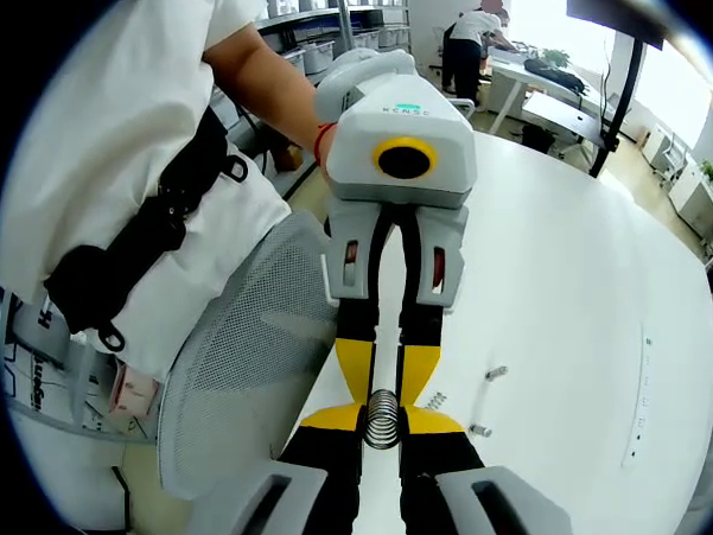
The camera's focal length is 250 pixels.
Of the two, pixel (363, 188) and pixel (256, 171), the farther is pixel (256, 171).
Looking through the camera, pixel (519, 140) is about 174.5 cm away.
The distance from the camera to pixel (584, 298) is 31.0 cm.
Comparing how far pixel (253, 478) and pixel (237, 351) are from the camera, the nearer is pixel (253, 478).
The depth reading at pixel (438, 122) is 8.0 cm.
